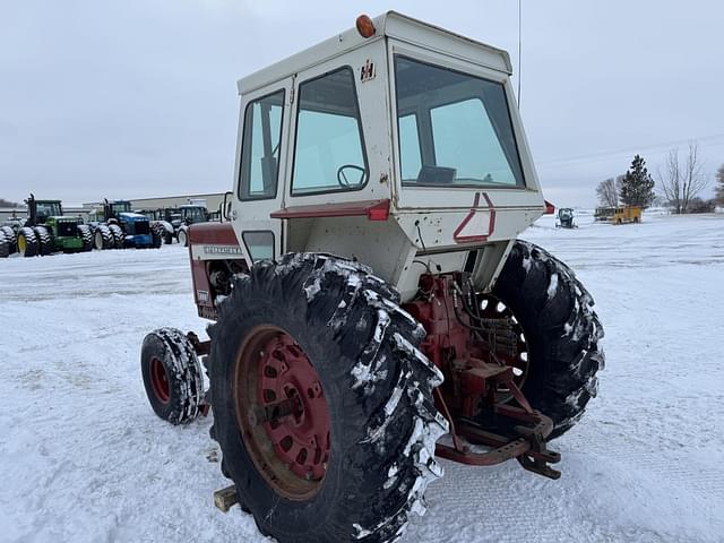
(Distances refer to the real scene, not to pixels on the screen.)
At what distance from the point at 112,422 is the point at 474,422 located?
2.90 metres

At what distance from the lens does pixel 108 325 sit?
805 centimetres

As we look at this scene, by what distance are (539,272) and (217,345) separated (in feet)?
6.66

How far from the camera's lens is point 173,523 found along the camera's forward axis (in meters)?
2.92

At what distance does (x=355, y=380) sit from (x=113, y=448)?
2.55 m

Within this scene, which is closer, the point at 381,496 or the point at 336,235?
the point at 381,496

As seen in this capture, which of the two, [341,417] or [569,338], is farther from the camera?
[569,338]

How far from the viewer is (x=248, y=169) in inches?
139

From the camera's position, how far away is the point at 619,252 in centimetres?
1697

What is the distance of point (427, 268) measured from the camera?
3031mm

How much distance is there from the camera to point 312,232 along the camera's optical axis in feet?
10.2

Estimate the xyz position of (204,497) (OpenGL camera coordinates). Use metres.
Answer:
(-0.94, -1.34, -3.16)

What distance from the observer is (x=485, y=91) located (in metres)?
3.29

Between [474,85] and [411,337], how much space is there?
1.77 m

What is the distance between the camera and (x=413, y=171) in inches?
109

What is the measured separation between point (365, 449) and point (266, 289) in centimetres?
91

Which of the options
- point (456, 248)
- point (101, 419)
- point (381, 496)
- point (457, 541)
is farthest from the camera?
point (101, 419)

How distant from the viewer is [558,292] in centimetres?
333

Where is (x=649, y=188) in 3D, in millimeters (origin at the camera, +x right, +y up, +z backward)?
(35549, 10267, -65750)

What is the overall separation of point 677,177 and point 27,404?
2951 inches

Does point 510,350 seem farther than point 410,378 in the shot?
Yes

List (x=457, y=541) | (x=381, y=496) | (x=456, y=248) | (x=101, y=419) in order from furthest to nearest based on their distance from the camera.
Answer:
(x=101, y=419)
(x=456, y=248)
(x=457, y=541)
(x=381, y=496)

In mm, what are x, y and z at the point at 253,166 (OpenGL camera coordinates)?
(-708, 686, -3490)
